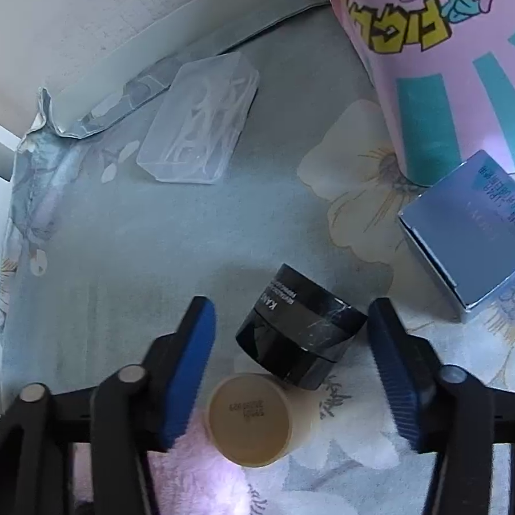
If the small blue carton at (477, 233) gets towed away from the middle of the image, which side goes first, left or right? right
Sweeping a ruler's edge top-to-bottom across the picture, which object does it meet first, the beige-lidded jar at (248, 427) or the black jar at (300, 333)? the black jar
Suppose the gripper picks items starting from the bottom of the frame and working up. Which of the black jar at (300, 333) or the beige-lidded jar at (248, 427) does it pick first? the beige-lidded jar
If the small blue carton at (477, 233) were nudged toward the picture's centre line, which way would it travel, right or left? left
